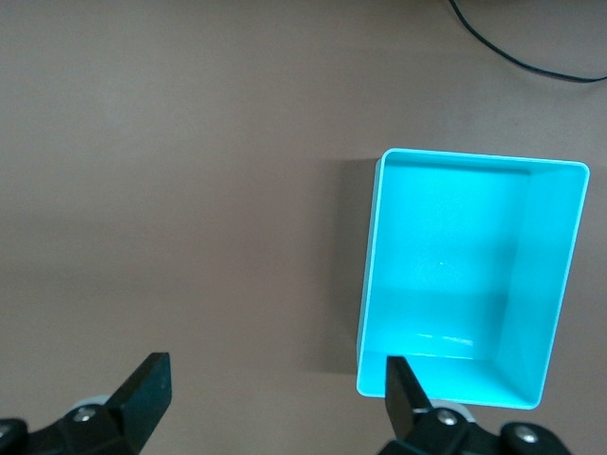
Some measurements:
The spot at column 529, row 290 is 3.9 cm above the work surface.
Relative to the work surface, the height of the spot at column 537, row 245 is 3.0 cm.
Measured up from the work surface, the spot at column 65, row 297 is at 0.0 cm.
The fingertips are 38.6 cm off the work surface.
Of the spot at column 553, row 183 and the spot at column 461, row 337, the spot at column 461, row 337 is lower.
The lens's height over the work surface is 53.7 cm.
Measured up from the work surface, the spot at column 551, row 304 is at 7.9 cm.
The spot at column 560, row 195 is 6.3 cm above the work surface.
